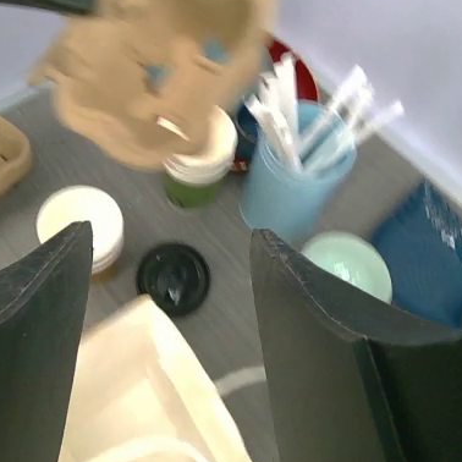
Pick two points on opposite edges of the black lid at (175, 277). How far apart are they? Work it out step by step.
Actual size ≈ 8.6 cm
Edges: (144, 255), (205, 299)
Size in pixels = √((205 − 144)² + (299 − 255)²) = 75 px
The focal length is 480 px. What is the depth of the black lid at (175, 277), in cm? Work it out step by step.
Distance from the camera = focal length × actual size ÷ size in pixels = 480 × 8.6 ÷ 75 = 55.0 cm
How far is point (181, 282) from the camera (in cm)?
55.0
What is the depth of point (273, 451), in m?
0.503
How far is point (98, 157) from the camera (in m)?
0.688
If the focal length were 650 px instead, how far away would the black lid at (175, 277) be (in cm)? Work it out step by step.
Distance from the camera = focal length × actual size ÷ size in pixels = 650 × 8.6 ÷ 75 = 74.5 cm
